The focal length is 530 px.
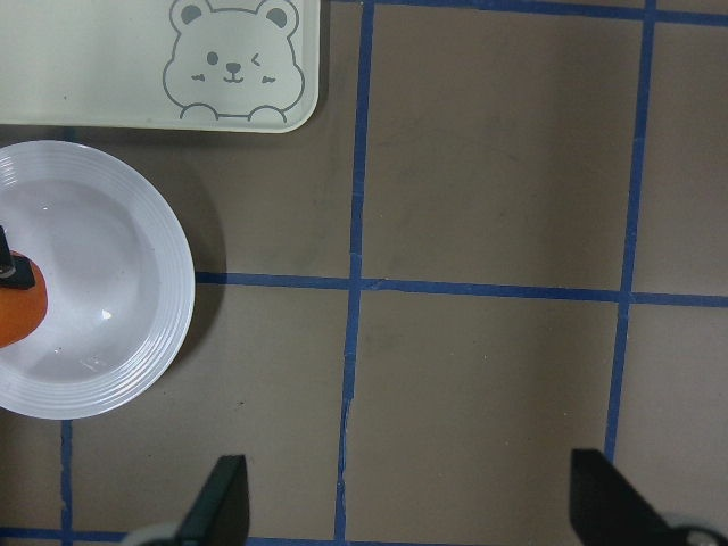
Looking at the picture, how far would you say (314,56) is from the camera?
437 millimetres

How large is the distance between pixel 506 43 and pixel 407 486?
0.397 metres

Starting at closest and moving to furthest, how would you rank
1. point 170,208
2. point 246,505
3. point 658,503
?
point 246,505 < point 170,208 < point 658,503

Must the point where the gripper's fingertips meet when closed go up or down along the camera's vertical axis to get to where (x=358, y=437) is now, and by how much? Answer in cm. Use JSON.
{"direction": "down", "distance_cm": 9.0}

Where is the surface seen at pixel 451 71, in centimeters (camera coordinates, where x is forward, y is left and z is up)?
(44.3, -6.7, 16.7)

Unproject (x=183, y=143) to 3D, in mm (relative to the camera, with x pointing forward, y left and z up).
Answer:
(442, 158, 106)

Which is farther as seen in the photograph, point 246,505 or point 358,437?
point 358,437

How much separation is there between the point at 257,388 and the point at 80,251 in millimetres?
190

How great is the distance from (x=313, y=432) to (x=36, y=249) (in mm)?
283

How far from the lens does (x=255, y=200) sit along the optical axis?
44.9 centimetres

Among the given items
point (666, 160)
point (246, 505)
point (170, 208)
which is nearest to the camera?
point (246, 505)

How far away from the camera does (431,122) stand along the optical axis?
447mm

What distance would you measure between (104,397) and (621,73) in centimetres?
51.7

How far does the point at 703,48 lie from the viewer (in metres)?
0.447

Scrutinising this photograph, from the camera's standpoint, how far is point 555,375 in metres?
0.471

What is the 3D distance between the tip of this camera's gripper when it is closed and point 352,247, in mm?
307

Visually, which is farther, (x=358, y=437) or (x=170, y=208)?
(x=358, y=437)

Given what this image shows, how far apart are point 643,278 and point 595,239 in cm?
5.6

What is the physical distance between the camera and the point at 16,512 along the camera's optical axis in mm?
468

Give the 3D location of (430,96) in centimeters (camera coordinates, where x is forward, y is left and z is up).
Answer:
(44.5, -5.0, 14.7)

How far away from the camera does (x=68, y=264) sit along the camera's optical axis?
444 mm

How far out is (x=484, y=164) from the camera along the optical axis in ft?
1.481

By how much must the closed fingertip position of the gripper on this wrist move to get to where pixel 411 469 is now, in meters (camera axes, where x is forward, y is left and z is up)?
(0.315, -0.026, -0.121)

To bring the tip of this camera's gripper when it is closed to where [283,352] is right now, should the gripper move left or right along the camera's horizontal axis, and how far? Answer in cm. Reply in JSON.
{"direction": "left", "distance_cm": 8.7}

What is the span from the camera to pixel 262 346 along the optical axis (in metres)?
0.461

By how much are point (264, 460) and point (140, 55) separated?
1.190 ft
